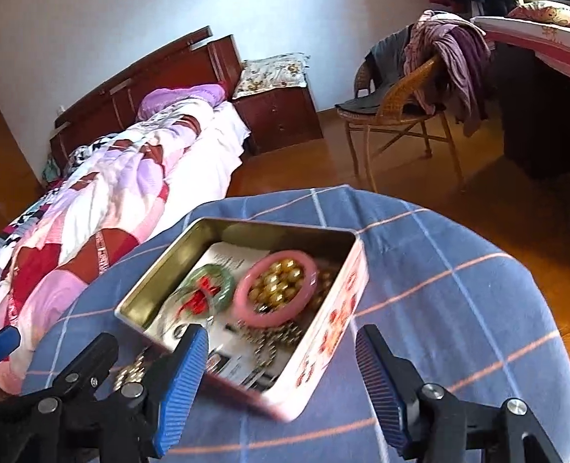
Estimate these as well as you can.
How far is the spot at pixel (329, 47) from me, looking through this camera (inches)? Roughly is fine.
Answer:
78 inches
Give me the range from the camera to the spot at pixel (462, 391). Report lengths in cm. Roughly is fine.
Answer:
15 centimetres
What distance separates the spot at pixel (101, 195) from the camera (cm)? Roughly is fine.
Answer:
85 centimetres
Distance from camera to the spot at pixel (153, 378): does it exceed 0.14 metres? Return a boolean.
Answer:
False
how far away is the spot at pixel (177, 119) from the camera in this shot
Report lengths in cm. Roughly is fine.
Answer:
145 centimetres
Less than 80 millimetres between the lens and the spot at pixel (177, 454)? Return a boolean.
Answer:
False
